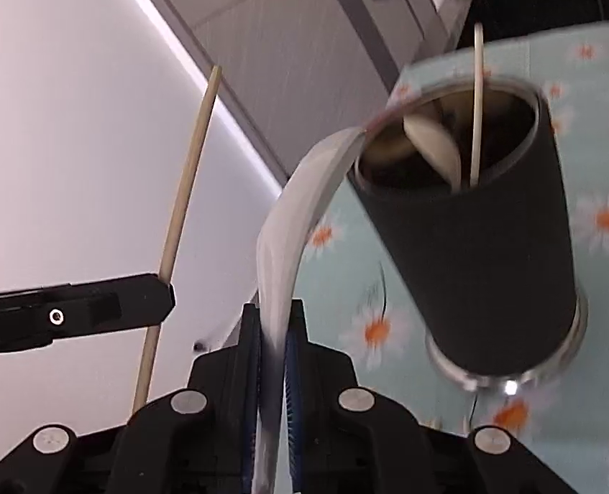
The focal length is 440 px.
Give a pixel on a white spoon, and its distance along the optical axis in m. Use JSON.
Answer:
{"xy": [288, 227], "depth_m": 0.112}

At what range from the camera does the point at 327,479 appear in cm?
6.9

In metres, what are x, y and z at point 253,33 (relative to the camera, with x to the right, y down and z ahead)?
(-0.162, -0.710, 1.342)

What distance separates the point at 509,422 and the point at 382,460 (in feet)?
0.711

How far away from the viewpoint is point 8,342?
11.5 centimetres

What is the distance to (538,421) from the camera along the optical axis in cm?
22.4

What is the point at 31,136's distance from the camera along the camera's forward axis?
3.728ft

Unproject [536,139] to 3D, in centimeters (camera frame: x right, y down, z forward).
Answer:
(9.6, -4.2, 16.0)

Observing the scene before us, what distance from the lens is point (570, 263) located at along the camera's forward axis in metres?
0.216

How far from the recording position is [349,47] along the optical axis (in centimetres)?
124.7

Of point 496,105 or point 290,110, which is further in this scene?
point 290,110

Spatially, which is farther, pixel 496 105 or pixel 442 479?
pixel 496 105

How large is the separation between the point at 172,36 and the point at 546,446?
1.674 m

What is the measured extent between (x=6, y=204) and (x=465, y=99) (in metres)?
1.300

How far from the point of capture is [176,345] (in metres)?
1.560

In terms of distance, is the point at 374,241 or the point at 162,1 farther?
the point at 162,1

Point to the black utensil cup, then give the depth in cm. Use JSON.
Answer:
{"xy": [475, 235], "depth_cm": 17.6}

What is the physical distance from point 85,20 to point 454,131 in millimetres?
1472

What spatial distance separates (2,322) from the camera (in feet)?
0.372
